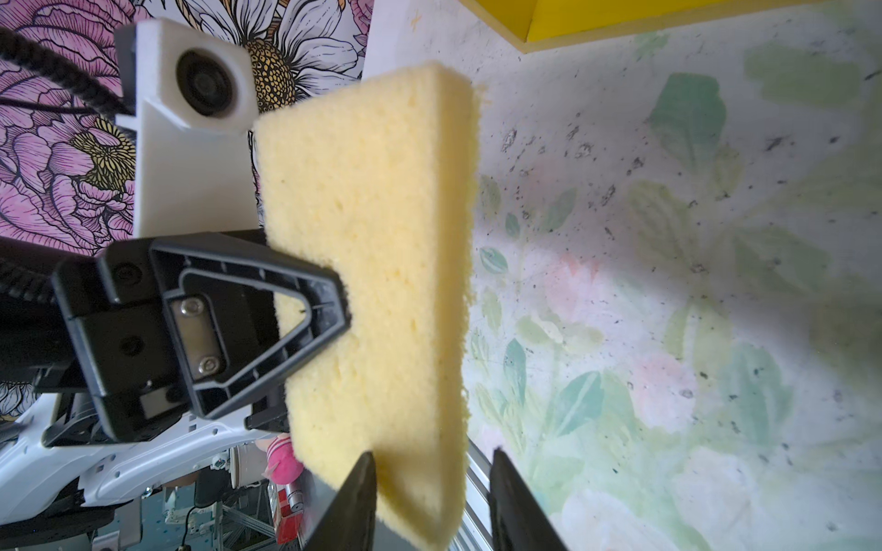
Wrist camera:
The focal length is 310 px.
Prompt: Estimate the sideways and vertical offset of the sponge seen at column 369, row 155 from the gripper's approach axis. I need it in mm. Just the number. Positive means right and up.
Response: -14, 82

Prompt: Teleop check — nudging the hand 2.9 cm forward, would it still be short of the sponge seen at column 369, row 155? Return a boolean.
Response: False

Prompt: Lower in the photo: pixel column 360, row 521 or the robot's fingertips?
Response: Pixel column 360, row 521

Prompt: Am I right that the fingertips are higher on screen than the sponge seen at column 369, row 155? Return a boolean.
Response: False

